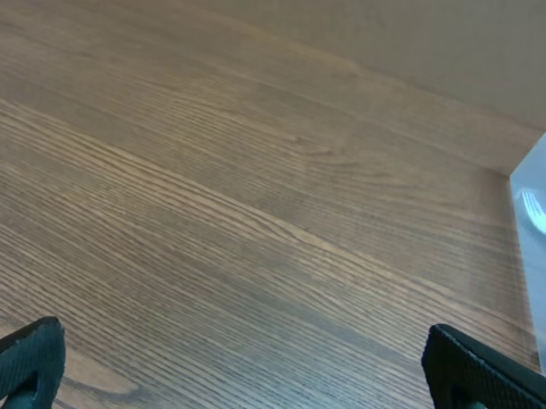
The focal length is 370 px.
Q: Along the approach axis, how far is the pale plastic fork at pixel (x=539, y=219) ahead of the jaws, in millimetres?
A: 217 millimetres.
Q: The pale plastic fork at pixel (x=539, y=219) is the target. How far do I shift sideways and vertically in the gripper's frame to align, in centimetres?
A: Right: 26.2 centimetres, down: 8.3 centimetres.
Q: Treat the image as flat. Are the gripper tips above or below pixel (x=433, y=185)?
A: Below.
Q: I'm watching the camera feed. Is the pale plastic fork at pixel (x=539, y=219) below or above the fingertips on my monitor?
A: Above.
